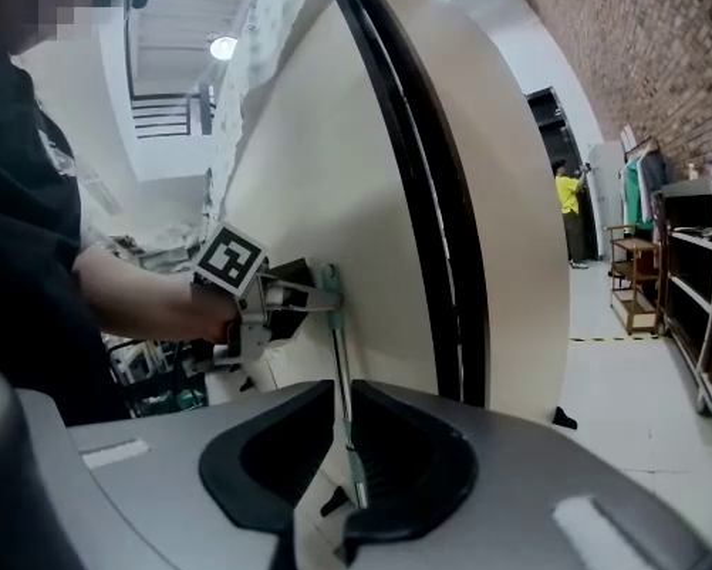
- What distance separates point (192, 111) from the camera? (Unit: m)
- Around 2.08 meters.
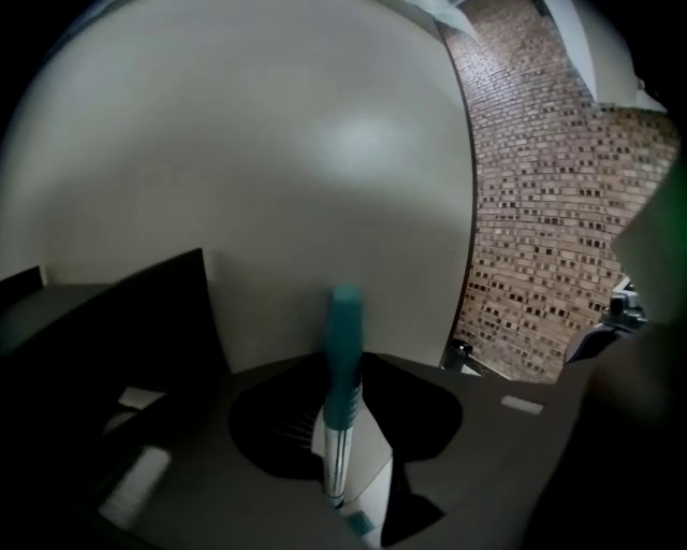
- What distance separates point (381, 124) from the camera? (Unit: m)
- Around 0.09 meters.
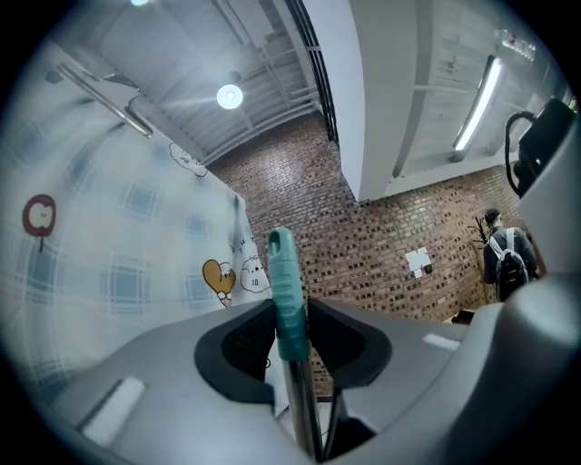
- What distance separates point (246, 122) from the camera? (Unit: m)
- Around 3.08 meters.
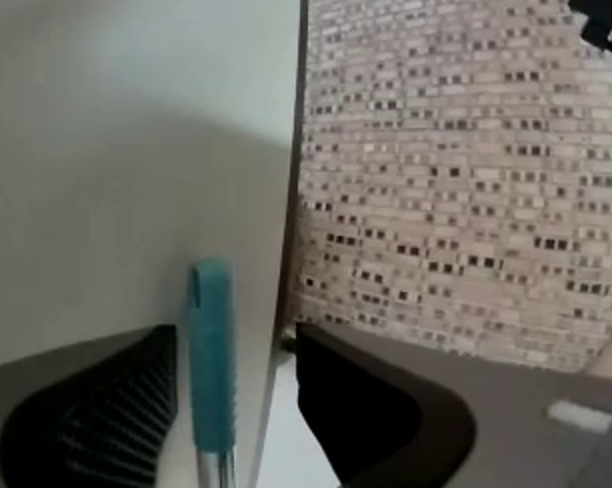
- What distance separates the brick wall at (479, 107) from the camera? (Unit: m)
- Around 1.39 meters.
